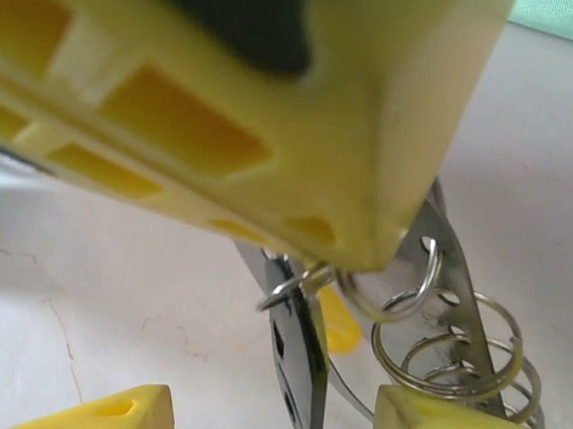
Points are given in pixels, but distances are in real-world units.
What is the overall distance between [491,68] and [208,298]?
0.23 m

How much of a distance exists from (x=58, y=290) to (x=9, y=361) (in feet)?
0.13

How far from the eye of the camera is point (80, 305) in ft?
0.73

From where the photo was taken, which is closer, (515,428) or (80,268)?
(515,428)

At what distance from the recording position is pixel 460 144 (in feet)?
0.89

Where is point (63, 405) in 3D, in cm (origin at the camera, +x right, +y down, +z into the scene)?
(-9.3, 8.0, 19.0)

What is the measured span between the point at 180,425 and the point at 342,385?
6.6 cm

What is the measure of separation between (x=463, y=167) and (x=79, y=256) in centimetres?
20.8

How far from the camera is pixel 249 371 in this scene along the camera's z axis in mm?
195

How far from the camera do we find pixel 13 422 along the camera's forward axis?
187 mm

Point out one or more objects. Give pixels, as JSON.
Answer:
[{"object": "yellow key", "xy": [341, 319]}, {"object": "black-headed key", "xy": [300, 367]}]

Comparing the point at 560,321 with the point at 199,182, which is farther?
the point at 560,321

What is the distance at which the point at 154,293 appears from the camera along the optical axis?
223mm

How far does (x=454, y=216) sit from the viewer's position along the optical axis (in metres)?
0.24

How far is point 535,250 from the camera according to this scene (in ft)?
0.73

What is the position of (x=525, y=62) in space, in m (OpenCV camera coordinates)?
(0.153, -0.098, 0.317)

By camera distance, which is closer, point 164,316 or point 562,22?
point 164,316

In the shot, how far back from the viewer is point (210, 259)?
233 millimetres
